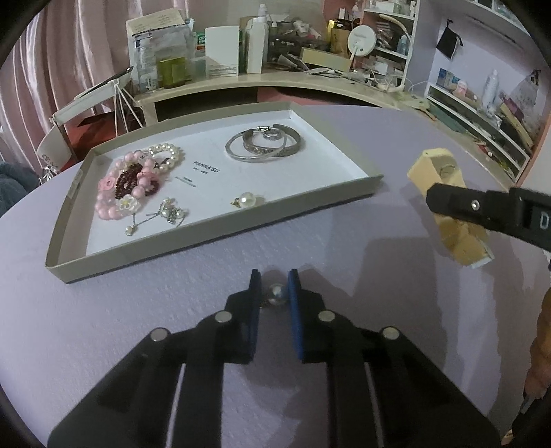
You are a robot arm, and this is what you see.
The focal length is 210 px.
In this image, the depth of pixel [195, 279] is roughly 12.6 centimetres.
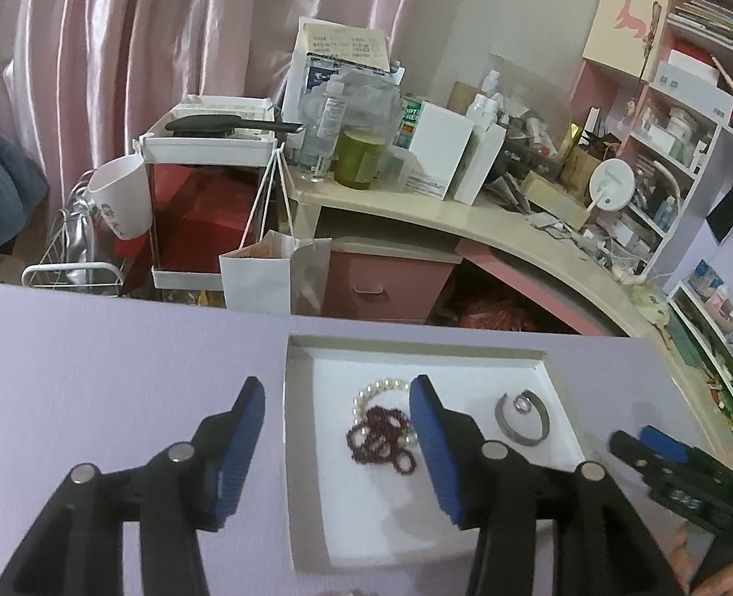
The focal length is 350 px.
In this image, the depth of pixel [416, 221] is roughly 62.9 centimetres.
